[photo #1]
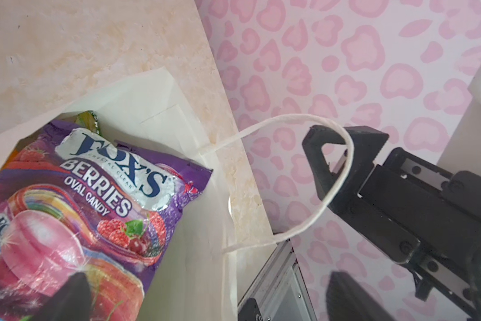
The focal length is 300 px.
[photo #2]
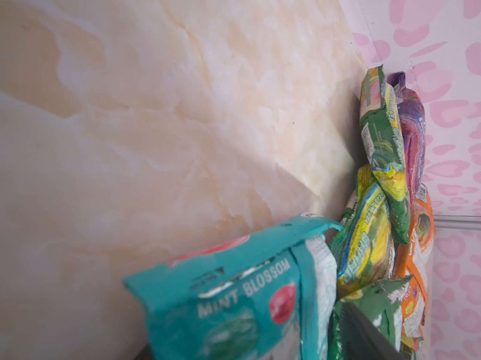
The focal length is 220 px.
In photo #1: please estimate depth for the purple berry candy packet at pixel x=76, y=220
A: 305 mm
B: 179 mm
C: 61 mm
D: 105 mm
B

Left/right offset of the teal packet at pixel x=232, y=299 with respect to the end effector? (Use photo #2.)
Left: 11 mm.

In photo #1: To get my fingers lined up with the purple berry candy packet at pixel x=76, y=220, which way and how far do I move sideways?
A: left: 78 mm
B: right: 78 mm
A

